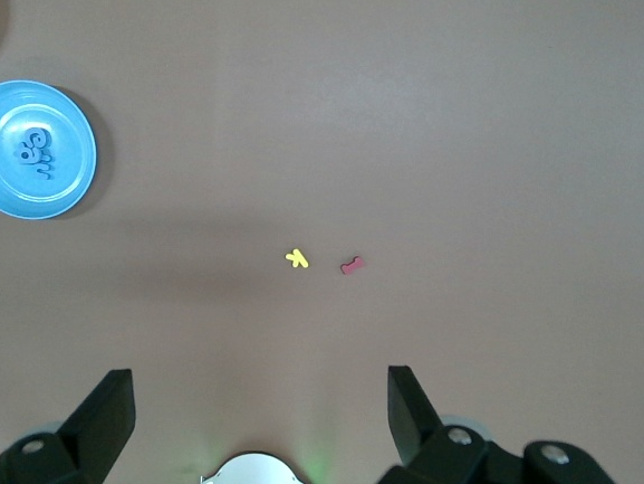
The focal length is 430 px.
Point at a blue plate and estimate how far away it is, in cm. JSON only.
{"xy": [27, 143], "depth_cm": 62.8}
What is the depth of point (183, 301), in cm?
68.1
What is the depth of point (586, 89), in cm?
62.2
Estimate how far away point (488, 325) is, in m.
0.684
